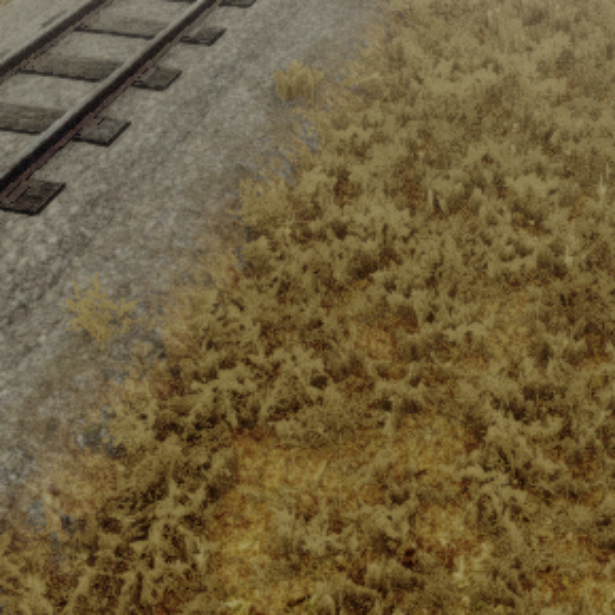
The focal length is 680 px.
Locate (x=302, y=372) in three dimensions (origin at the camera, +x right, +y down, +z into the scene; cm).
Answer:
(0, 47, 543)

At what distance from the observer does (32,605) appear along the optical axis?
4.50 m

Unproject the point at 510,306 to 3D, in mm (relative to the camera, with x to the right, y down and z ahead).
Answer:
(1832, -10, 5938)

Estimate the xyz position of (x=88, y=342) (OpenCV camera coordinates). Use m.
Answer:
(-1.66, 0.23, 5.81)

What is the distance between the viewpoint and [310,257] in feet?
20.2

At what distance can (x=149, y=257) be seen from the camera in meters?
6.34

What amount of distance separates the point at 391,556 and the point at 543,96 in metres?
5.36

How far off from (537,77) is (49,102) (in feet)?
18.9

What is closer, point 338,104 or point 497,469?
point 497,469

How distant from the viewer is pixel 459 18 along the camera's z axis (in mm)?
8959

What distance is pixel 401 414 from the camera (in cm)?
534

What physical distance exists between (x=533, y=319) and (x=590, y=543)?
1.92 meters

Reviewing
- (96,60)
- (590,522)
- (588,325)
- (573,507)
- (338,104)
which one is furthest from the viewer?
(96,60)

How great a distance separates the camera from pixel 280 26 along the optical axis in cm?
890

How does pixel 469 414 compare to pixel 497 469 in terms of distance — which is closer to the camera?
pixel 497 469

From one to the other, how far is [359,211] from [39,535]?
366 cm

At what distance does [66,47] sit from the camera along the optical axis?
8.93 meters

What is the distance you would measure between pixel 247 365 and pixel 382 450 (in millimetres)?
1422

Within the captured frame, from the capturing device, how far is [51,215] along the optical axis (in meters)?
6.69

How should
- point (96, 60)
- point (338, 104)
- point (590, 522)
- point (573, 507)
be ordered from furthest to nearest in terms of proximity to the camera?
point (96, 60) > point (338, 104) > point (573, 507) > point (590, 522)

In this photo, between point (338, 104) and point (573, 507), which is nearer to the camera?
point (573, 507)

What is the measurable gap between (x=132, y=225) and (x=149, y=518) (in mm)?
2806

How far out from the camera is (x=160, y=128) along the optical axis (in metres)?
7.48
